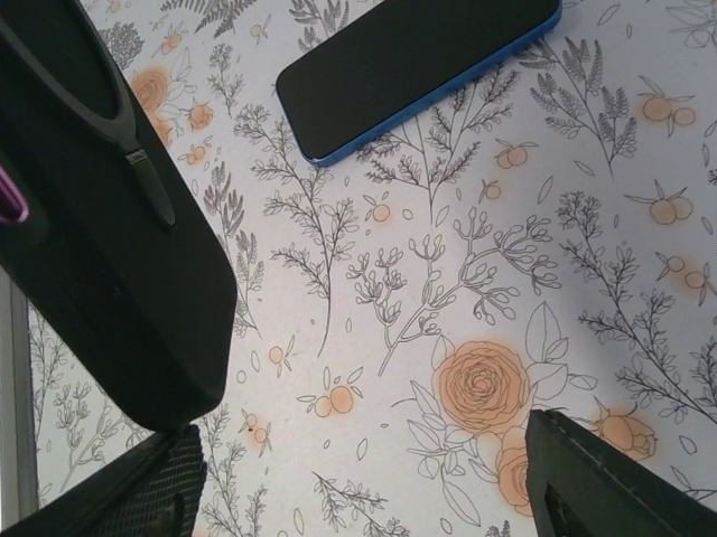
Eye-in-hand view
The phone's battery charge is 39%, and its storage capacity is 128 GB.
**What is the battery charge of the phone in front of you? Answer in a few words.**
39%

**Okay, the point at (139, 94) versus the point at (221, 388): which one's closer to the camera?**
the point at (221, 388)

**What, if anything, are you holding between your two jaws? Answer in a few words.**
Nothing between the jaws

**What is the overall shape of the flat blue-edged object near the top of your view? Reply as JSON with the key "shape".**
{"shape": "rounded rectangle"}

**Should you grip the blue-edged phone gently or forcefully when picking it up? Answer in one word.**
Gently

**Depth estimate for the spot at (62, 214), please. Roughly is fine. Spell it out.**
seven centimetres

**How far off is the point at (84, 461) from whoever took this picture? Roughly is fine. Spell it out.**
twenty-seven centimetres

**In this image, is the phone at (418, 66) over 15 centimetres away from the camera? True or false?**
true

